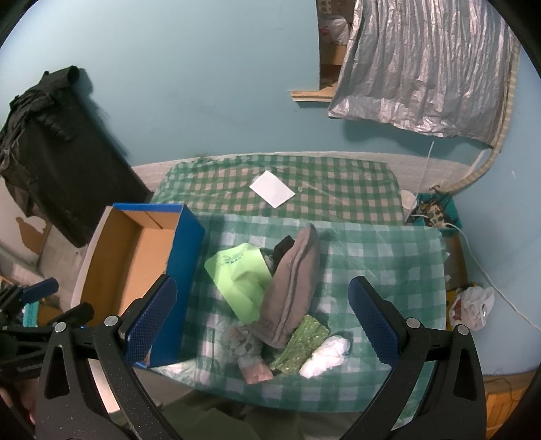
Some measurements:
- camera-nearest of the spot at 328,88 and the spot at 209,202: the spot at 328,88
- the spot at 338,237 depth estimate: 41.2 centimetres
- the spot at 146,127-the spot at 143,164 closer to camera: the spot at 146,127
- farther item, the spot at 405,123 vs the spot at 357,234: the spot at 405,123
